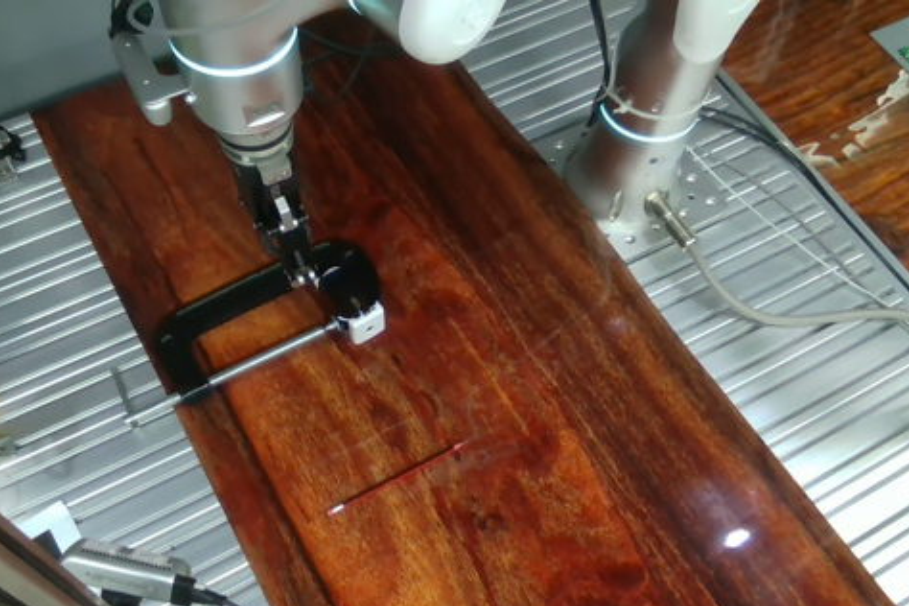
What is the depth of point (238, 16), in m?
0.634
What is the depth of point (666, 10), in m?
0.914
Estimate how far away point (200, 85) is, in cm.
70.0
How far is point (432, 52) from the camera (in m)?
0.643
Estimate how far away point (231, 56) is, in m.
0.664
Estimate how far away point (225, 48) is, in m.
0.657
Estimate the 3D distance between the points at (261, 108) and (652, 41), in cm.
47.3
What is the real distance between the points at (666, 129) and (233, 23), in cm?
60.3
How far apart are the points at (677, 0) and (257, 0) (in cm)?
46.6
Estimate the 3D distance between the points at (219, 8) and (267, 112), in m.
0.113
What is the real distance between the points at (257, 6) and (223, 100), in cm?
9.4
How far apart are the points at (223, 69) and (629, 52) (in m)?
0.519
